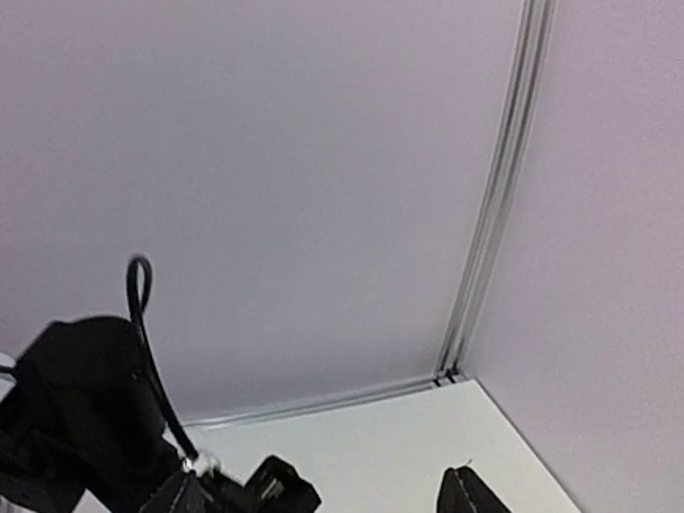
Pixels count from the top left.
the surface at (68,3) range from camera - 445 mm
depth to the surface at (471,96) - 686 mm
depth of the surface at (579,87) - 609 mm
